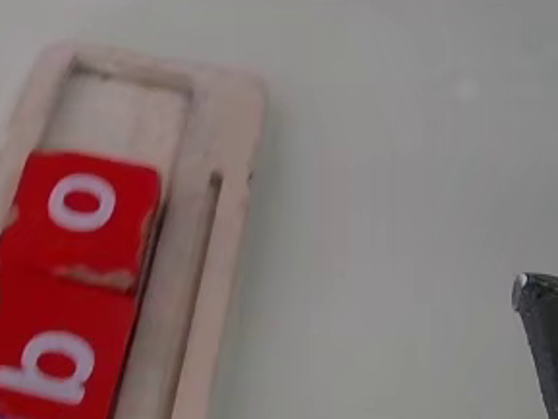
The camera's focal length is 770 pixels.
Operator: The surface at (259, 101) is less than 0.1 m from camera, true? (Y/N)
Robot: N.
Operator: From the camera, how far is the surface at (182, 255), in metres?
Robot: 0.167 m.
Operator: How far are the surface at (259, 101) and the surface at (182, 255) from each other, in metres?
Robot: 0.048 m.
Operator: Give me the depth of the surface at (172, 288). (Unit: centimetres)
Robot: 16.2 cm.
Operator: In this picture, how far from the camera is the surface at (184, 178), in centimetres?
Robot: 17.8 cm.
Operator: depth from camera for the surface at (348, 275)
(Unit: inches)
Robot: 6.8 in.
